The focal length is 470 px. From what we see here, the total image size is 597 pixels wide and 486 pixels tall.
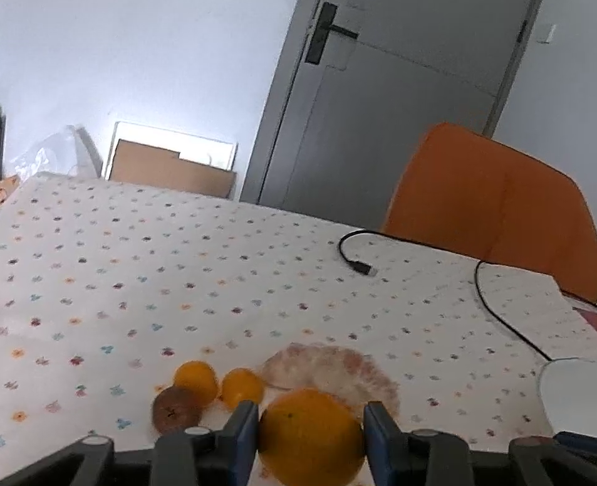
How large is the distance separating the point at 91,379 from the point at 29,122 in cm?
172.0

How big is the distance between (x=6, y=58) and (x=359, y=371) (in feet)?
6.047

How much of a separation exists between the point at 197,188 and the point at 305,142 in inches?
17.06

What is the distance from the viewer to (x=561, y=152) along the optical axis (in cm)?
135.6

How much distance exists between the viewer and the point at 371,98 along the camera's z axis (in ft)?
5.548

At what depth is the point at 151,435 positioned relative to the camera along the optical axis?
0.214 meters

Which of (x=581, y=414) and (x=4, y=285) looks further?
(x=581, y=414)

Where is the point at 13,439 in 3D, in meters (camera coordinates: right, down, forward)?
(-0.140, 0.090, 0.180)

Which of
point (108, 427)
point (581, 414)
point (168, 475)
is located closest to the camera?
point (168, 475)

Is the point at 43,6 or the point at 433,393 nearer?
the point at 433,393

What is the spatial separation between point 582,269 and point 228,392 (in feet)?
2.607

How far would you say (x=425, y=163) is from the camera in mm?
742

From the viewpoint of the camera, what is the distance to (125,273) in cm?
34.3

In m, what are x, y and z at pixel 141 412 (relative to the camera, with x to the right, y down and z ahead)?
(-0.085, 0.088, 0.226)

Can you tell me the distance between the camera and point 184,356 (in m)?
0.276

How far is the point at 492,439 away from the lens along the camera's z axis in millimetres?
276

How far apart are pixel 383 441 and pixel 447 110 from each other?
181.3cm

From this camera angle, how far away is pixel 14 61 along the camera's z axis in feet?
4.791

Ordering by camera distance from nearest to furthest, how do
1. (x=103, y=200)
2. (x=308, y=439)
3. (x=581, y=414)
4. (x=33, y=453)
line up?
(x=308, y=439), (x=33, y=453), (x=581, y=414), (x=103, y=200)

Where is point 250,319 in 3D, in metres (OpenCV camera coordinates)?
(-0.035, 0.055, 0.334)

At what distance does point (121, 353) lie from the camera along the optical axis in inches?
10.33

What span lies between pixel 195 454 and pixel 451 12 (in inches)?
72.96

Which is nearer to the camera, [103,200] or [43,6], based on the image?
[103,200]
